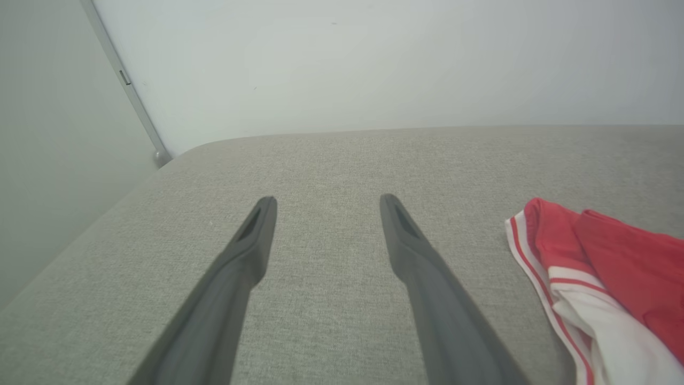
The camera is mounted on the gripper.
What's the distance to point (306, 158) from the camera position in meters? Answer: 0.385 metres
how far away is point (362, 77) from point (221, 295)
(Unit: meters) Answer: 0.602 metres
Tell me if point (302, 35) is beyond 0.98 metres from the camera. Answer: No
Estimate the real-world distance between point (624, 303) and point (186, 311). (Unit: meters) Answer: 0.231 metres
please estimate depth for point (221, 295)
(Unit: meters) Answer: 0.067 metres
Compute the norm of the vector from point (270, 357) to point (302, 35). (Unit: meters) Answer: 0.596 metres
Please verify whether the lens is less than 0.03 metres from point (186, 311). Answer: No
Can you tell how far point (270, 357) is from the camera in meters? Answer: 0.170 metres
